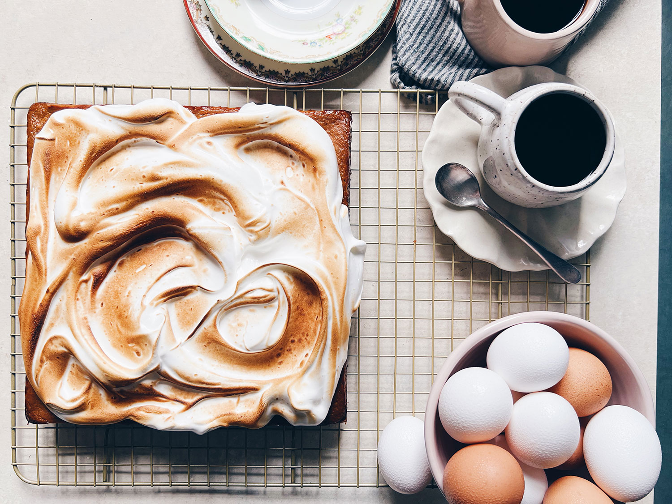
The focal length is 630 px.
check: width of the white egg at (543, 430) < 10 cm?
=> yes
I'd like to know the width of the white ceramic saucer at (537, 224). [centimeters]
=> 13.7 cm
Let me know whether the square baked cake exceeds 30 cm in width.
=> no
Given the silver spoon and the white egg at (543, 430), return the one farther from the camera.
=> the silver spoon
Straight-line distance, the white egg at (543, 430) to the pink ceramic bowl at (574, 337)? [centimeters]
=> 6.8 cm
